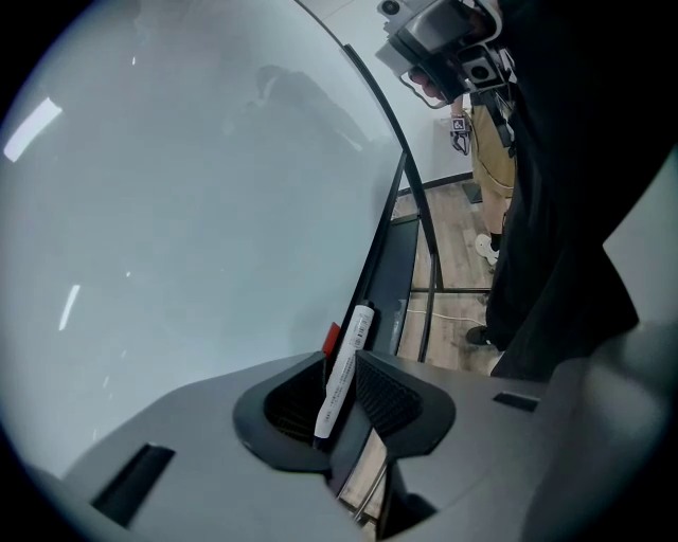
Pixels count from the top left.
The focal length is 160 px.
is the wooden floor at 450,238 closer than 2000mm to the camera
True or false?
true
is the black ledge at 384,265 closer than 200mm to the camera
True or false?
true
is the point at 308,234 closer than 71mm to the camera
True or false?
false
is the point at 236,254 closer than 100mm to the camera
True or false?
true
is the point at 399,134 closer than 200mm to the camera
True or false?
false
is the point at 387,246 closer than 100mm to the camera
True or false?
false
